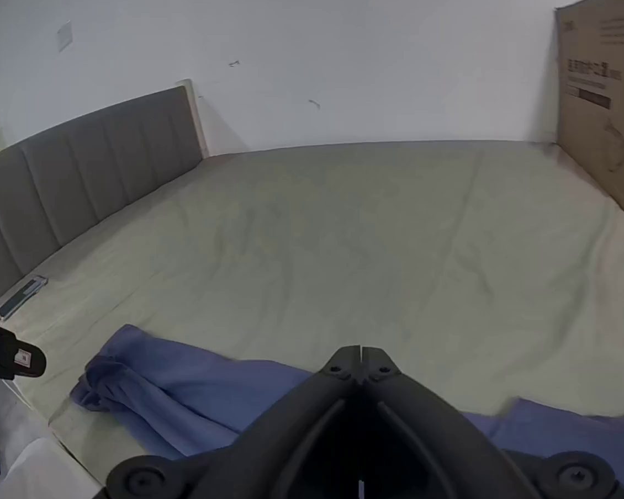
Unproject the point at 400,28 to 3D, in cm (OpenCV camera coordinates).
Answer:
(28.5, -75.7, 87.0)

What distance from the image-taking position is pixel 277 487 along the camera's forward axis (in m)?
0.053

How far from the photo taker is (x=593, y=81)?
20.03 inches

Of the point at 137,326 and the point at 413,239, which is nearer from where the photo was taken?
the point at 137,326

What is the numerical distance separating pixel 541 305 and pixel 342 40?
106.8 cm

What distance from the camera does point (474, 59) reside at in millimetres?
836

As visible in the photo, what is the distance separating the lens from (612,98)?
0.435 meters

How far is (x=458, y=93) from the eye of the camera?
0.922 metres

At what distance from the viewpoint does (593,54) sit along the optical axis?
467 mm

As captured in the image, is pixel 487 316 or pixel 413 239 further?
pixel 413 239

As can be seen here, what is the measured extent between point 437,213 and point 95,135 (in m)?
1.075

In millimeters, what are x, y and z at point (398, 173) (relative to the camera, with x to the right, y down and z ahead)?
(226, -201, 790)

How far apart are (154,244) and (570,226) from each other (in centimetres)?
86.9

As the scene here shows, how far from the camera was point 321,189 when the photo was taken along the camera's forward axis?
30.50 inches

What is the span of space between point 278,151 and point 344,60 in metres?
0.439

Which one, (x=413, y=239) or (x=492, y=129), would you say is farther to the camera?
(x=492, y=129)

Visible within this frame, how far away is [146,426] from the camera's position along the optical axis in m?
0.281

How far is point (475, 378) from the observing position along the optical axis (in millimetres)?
275

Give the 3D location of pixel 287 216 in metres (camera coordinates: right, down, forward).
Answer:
(-0.054, -0.070, 0.676)

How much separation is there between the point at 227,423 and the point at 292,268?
27.2 centimetres

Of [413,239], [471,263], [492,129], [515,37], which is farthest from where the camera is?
[492,129]

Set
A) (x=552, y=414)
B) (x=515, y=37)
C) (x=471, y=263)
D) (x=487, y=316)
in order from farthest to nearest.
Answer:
(x=515, y=37) → (x=471, y=263) → (x=487, y=316) → (x=552, y=414)

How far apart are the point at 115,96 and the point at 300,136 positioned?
121.0 centimetres
